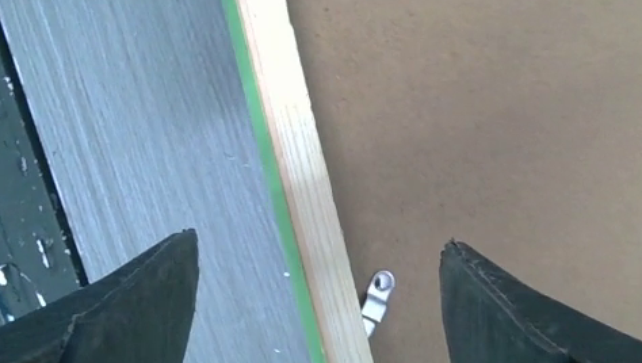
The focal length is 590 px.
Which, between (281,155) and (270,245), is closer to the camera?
(281,155)

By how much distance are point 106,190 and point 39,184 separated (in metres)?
0.046

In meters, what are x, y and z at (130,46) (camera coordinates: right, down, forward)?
(-0.116, -0.082, 0.356)

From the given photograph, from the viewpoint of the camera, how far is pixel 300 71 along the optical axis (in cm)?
17.3

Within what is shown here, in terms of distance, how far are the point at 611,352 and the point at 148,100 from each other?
0.325 meters

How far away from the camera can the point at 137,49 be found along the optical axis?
356 mm

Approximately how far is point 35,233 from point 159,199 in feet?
0.293

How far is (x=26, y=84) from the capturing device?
37.0cm

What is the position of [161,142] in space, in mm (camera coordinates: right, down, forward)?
(-98, -24, 360)

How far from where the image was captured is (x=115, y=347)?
94 mm

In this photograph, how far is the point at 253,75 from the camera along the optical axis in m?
0.171

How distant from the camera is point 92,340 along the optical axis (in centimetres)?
8.5

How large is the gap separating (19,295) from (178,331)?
12.17 inches

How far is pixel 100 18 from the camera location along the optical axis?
0.357m

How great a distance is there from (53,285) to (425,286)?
26.4 cm

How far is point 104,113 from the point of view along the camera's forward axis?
0.364m

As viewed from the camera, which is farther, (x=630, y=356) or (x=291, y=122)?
(x=291, y=122)

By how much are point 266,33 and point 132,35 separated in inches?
8.39

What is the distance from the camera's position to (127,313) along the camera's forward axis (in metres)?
0.099

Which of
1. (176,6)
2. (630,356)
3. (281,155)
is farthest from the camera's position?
(176,6)

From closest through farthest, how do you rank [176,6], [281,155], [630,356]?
[630,356] → [281,155] → [176,6]

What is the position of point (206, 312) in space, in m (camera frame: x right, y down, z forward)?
(-0.072, 0.082, 0.369)

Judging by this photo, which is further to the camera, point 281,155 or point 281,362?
point 281,362
